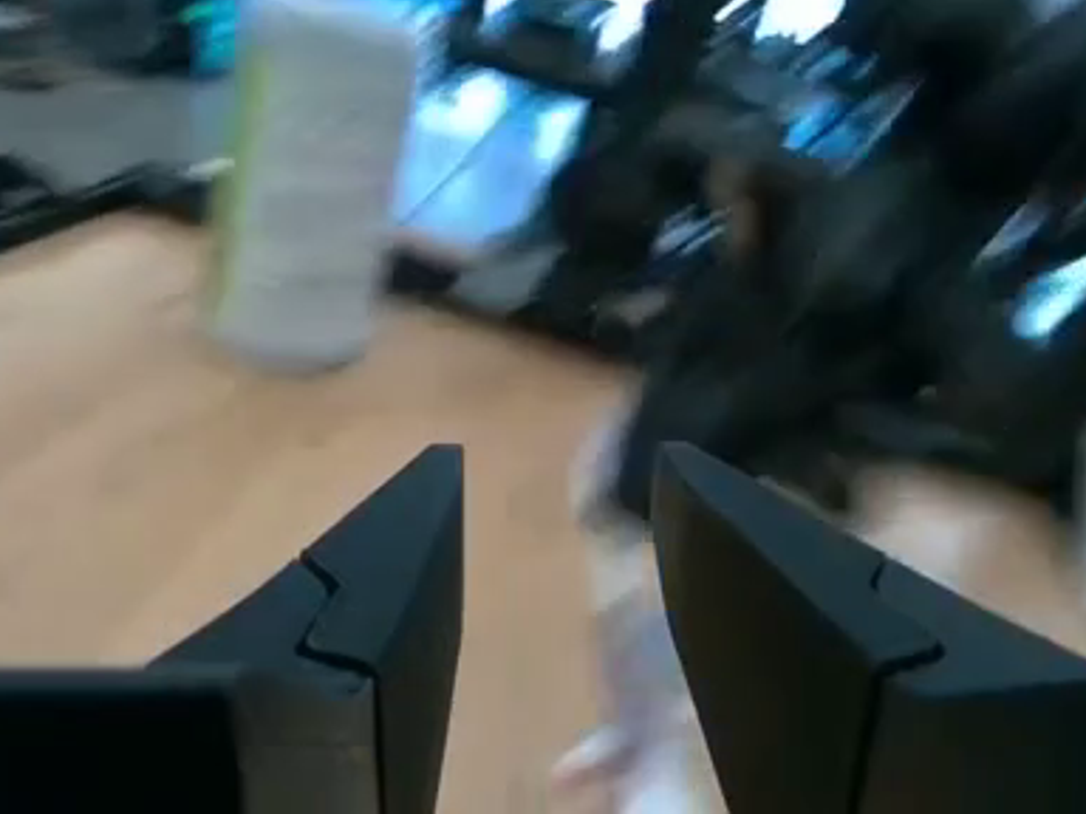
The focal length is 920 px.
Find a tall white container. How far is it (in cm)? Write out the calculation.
Pixel: (326, 74)
Edge pixels: (234, 166), (390, 190)
Size in the image = sqrt((390 - 234)^2 + (190 - 166)^2) = 158 px
True size: about 8.9 cm
Depth = focal length * true size / size in the image = 920 * 8.9 / 158 = 51.8 cm
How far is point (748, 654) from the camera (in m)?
0.08
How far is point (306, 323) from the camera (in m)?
0.55
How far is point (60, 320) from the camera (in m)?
0.54
